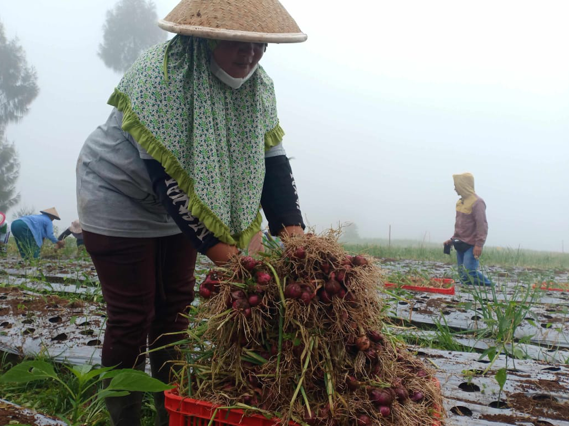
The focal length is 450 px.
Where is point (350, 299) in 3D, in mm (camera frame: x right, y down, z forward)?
(163, 214, 1105)

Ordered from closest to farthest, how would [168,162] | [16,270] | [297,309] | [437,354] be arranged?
[297,309] → [168,162] → [437,354] → [16,270]

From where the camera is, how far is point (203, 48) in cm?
129

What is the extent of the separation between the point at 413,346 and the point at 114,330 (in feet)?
4.47

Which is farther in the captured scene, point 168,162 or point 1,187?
point 1,187

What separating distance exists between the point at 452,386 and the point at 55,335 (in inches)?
75.5

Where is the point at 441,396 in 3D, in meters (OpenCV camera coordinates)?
(0.45, 0.52, 1.29)

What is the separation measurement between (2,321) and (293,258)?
2.18 metres

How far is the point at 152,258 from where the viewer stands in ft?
4.84

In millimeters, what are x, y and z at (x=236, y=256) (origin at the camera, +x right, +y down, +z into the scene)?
(-125, 113, 1157)

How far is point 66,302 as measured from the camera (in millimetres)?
2869

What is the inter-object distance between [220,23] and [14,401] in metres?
1.82

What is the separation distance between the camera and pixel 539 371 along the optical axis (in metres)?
1.83

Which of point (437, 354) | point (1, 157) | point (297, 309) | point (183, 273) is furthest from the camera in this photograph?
point (1, 157)

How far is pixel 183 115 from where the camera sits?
1268 mm

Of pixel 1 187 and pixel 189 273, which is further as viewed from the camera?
pixel 1 187

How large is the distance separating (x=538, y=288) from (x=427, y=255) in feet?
14.9

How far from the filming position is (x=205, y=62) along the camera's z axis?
1.29 m

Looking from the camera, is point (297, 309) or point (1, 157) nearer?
point (297, 309)

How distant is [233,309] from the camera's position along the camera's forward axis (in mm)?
1050

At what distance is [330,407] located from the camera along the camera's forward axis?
1003mm

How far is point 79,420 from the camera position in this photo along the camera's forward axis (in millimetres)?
1592

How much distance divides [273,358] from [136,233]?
0.63 metres
